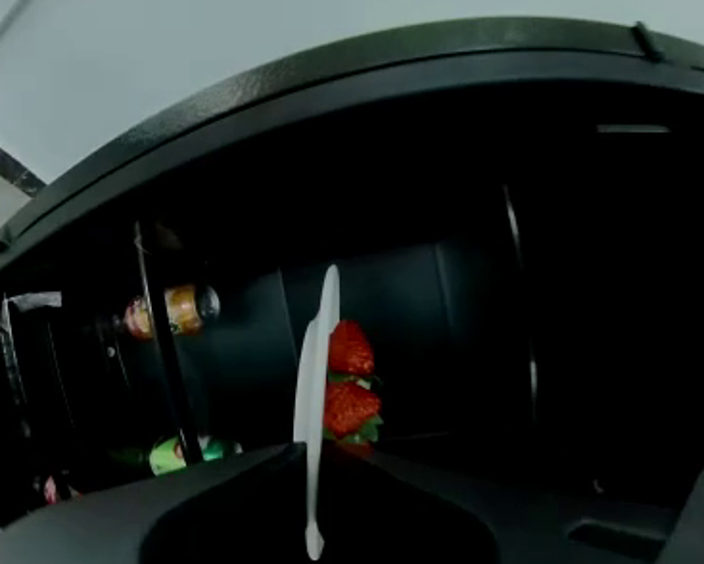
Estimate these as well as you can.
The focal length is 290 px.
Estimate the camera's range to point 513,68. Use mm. 120 mm
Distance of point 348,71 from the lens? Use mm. 125 mm
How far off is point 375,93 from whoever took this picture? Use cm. 12.7 cm
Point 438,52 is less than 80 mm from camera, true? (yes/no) no
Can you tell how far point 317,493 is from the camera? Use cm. 9.2 cm
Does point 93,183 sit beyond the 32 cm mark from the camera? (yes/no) no
